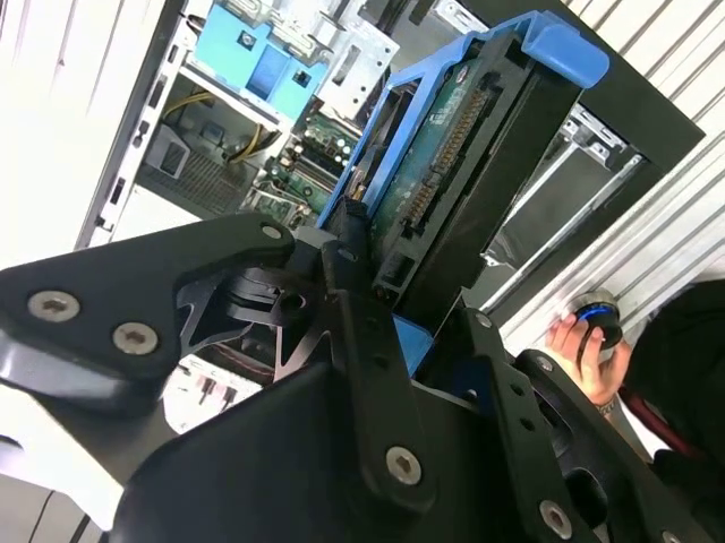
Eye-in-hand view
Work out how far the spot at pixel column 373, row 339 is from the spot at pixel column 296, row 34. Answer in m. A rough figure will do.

0.28m.

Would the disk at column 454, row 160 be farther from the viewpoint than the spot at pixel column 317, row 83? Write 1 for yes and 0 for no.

0

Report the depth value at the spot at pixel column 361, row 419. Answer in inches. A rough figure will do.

3in.

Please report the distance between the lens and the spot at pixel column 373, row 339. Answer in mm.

85mm.

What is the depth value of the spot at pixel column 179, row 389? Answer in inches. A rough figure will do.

28in.

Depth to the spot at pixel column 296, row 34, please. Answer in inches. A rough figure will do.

12in.

